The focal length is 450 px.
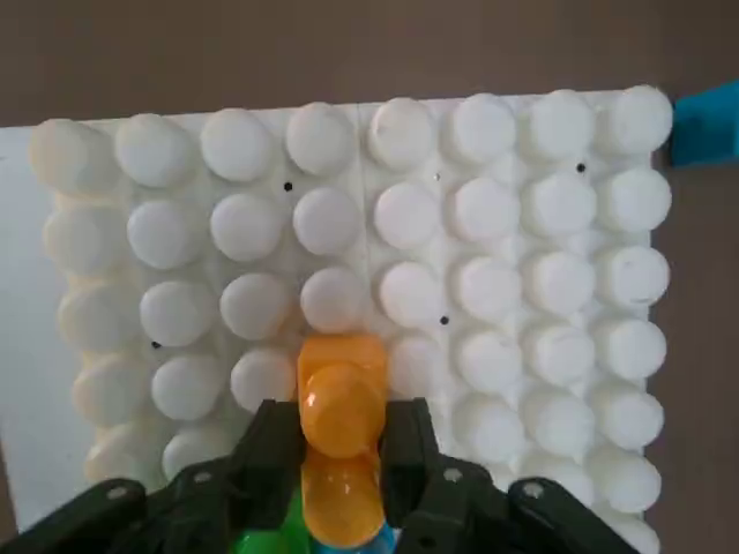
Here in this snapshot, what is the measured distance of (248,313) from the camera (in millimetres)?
178

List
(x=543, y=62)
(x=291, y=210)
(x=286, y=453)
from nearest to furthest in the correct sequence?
1. (x=286, y=453)
2. (x=291, y=210)
3. (x=543, y=62)

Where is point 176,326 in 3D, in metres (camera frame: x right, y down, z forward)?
(-0.078, 0.017, 0.176)

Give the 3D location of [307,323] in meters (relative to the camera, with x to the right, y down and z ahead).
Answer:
(-0.027, 0.017, 0.185)

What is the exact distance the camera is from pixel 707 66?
0.690 feet

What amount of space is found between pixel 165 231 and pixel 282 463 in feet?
0.347

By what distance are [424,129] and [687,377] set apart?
0.631 feet

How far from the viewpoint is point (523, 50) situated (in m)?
0.203

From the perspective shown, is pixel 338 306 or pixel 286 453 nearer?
pixel 286 453

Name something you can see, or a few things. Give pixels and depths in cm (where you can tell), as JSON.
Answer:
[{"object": "white baseplate", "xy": [525, 300], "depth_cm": 19.0}, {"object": "green block", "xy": [268, 541]}, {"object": "orange block", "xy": [342, 444], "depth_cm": 12.6}]

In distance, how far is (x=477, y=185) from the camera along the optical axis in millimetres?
175

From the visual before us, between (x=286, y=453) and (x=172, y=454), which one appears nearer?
(x=286, y=453)

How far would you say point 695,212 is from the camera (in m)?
0.220

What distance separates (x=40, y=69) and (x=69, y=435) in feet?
0.528

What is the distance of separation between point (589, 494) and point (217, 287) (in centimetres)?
18.7

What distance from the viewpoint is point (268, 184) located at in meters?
0.176

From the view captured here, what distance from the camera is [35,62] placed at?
0.612 ft

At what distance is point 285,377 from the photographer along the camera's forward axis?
18.3 centimetres
